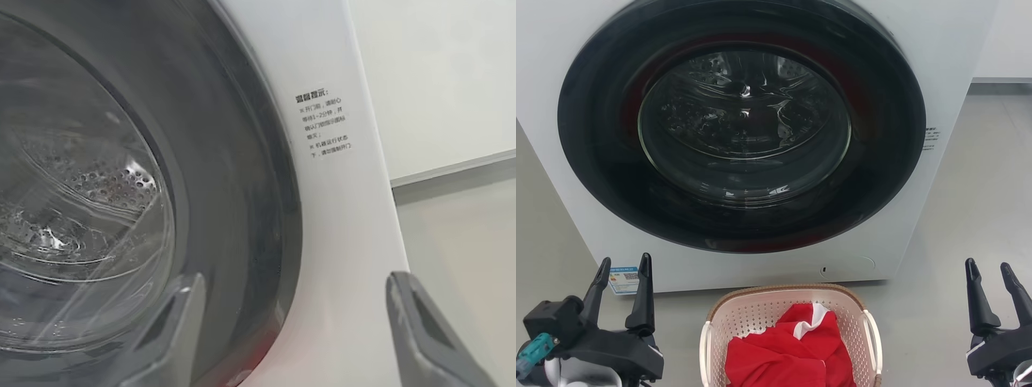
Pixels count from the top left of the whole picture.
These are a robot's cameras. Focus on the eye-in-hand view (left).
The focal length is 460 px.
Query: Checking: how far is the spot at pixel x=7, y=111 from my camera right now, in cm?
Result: 40.7 cm, roughly.
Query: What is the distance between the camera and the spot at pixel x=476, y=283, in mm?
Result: It's 819 mm away.
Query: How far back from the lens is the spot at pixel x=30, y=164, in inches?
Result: The spot at pixel x=30, y=164 sits about 17.1 in away.
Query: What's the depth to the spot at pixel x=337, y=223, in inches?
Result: The depth is 15.3 in.
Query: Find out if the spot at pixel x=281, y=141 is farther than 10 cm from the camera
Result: Yes
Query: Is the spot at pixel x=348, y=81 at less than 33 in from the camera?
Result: Yes
